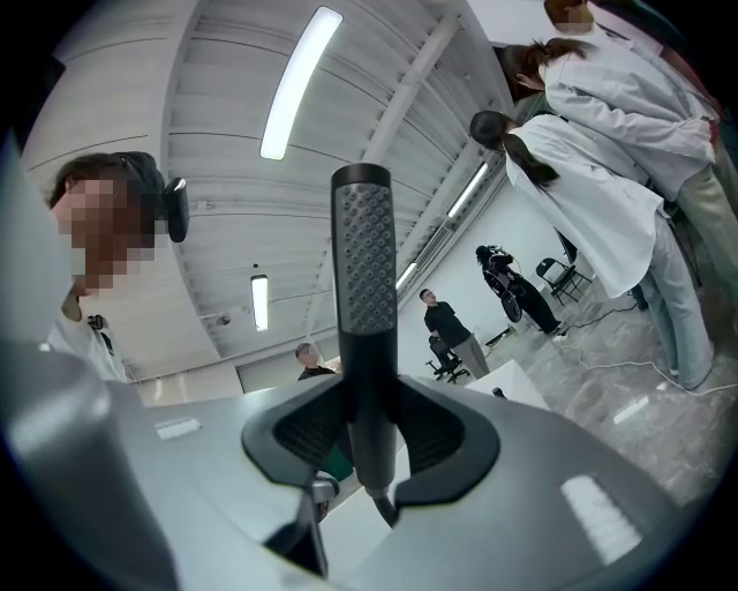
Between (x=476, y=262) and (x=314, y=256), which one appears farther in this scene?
(x=476, y=262)

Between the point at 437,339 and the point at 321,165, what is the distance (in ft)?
11.246

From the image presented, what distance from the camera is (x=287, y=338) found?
334.1cm

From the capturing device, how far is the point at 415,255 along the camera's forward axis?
4024 millimetres

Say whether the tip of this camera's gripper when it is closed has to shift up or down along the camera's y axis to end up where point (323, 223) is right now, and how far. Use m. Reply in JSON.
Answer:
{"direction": "up", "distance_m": 0.878}

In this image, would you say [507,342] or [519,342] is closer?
[519,342]

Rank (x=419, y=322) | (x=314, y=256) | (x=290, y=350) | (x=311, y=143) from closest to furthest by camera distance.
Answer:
(x=311, y=143), (x=314, y=256), (x=290, y=350), (x=419, y=322)

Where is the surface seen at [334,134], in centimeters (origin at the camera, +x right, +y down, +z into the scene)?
(-37.2, -145.7, 129.1)

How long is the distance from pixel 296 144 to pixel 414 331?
4558 mm

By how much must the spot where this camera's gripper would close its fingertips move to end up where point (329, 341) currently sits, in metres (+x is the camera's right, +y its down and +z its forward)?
(-1.079, 1.183, 3.894)

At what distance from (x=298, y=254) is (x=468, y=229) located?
359.3 cm

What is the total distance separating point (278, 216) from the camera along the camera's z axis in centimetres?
162.4

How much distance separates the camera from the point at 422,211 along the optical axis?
2.955 m

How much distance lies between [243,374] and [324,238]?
2981mm

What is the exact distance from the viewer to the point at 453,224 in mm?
3840

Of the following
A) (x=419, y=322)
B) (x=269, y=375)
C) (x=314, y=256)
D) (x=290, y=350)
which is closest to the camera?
(x=314, y=256)

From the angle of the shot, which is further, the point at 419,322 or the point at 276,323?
the point at 419,322

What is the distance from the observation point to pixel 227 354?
8.194 ft

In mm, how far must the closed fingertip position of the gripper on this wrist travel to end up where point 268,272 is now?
2424

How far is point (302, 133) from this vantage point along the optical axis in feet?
3.721

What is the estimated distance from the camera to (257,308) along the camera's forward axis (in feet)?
6.434

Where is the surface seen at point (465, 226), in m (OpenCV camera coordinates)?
(2.013, -1.393, 3.488)

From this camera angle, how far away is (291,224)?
1.787 meters

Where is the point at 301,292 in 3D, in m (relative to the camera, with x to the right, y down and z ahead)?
(-1.222, 0.051, 2.780)

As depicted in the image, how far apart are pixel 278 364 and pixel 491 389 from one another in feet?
11.907

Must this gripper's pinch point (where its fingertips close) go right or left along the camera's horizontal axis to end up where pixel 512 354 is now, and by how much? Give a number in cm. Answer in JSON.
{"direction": "right", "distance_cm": 221.4}

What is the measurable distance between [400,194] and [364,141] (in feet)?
3.286
